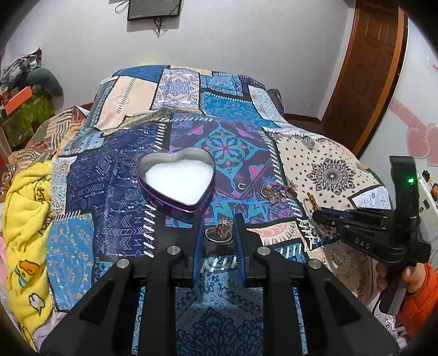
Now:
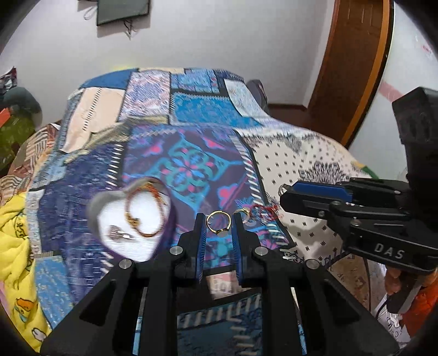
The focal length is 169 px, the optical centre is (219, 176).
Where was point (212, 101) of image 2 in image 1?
[237, 103]
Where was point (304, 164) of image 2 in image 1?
[316, 160]
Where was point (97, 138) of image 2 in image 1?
[132, 120]
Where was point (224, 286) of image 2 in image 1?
hidden
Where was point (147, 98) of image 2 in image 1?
[178, 93]
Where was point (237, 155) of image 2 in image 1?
[264, 144]
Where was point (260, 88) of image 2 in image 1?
[278, 98]
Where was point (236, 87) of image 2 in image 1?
[258, 93]
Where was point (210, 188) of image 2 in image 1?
[243, 165]
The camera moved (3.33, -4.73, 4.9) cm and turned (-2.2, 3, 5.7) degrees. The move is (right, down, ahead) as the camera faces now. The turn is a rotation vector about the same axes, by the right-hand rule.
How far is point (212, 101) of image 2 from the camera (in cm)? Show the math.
Same point in image 1: (237, 103)
Lens distortion: too large to triangulate
Estimated depth ≈ 56.6 cm
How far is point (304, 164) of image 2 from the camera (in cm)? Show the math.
Same point in image 1: (316, 160)
Lens distortion: too large to triangulate
Estimated depth ≈ 28.8 cm
